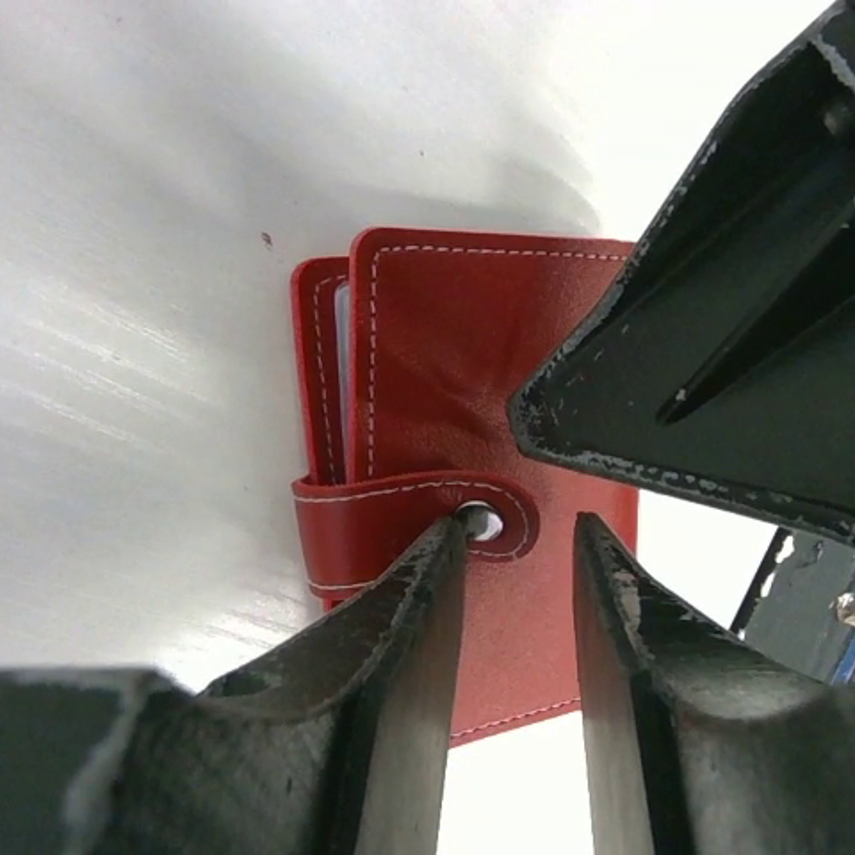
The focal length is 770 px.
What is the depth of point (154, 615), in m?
0.142
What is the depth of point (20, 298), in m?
0.121
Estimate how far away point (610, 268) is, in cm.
15.6
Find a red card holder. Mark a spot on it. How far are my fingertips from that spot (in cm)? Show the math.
Where the fingertips would meet: pixel (511, 525), depth ≈ 14.9 cm
Red card holder: pixel (469, 301), depth ≈ 13.9 cm
Forward = object depth − fingertip depth = 13.9 − 14.9 = -1.0 cm
Right of the fingertips ≈ -0.7 cm
Down from the fingertips ≈ -4.2 cm
Total distance = √(forward² + right² + down²) = √((-1.0)² + (-0.7)² + (-4.2)²) = 4.4 cm
